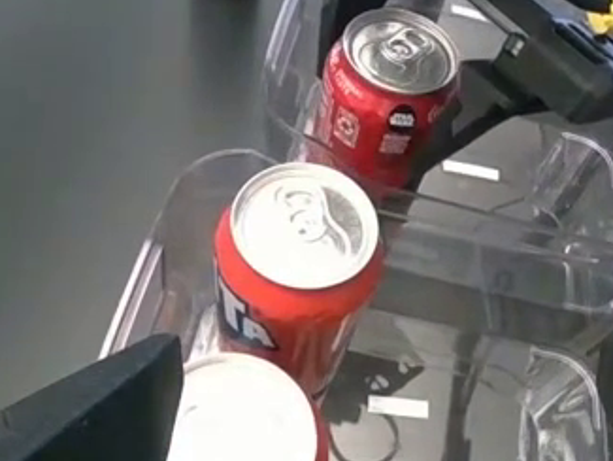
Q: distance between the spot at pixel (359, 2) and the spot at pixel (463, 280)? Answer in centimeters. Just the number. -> 17.2
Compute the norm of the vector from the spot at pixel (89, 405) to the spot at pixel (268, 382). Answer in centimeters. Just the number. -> 12.7
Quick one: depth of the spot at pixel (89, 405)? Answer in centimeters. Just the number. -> 7.4
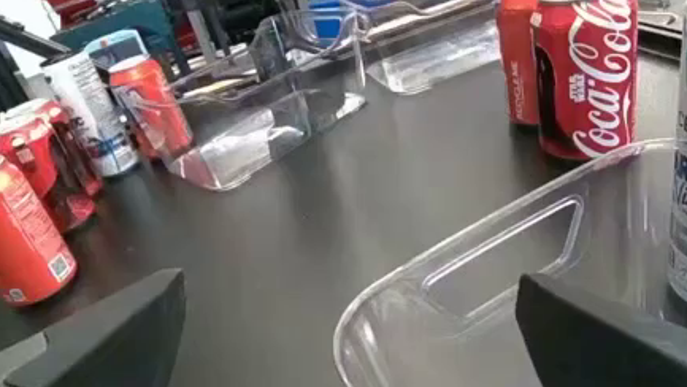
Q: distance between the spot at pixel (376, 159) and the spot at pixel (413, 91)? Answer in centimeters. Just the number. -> 15.6
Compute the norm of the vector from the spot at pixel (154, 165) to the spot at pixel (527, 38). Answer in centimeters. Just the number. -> 45.2
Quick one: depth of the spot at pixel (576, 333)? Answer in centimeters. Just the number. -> 8.7
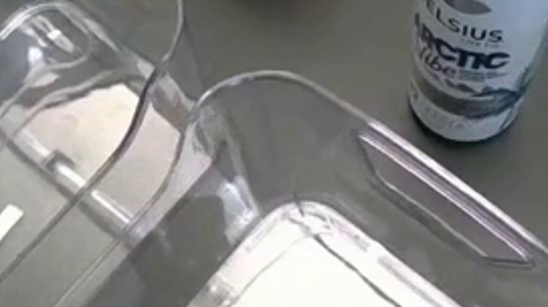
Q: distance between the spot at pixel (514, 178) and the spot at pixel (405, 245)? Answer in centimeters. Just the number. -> 6.4
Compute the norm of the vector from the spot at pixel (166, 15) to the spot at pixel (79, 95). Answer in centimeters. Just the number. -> 9.8
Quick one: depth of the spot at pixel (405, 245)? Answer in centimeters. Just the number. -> 29.8
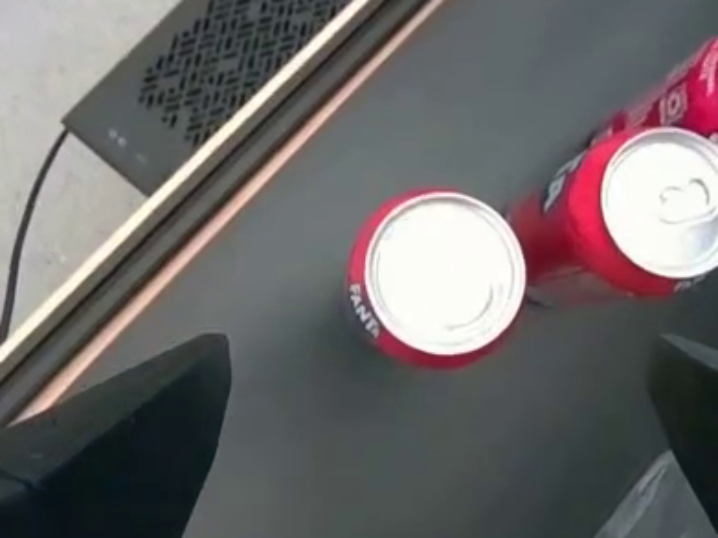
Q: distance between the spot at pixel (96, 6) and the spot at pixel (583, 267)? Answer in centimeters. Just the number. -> 130.9
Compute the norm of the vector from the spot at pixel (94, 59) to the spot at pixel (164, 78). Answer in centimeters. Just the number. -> 73.6
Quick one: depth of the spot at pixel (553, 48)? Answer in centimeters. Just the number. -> 33.2
